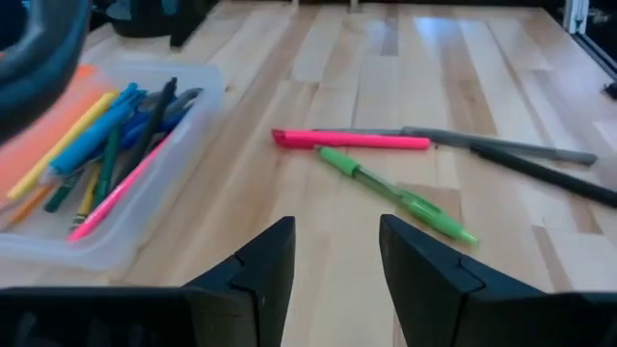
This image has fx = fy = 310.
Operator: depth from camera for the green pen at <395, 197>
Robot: 0.229 m
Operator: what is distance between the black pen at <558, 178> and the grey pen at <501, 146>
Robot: 0.049 m
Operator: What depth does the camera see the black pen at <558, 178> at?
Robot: 0.233 m
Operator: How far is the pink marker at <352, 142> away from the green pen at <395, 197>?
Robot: 0.068 m
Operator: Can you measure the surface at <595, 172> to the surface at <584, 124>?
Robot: 0.070 m
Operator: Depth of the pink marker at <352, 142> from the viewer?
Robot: 0.272 m
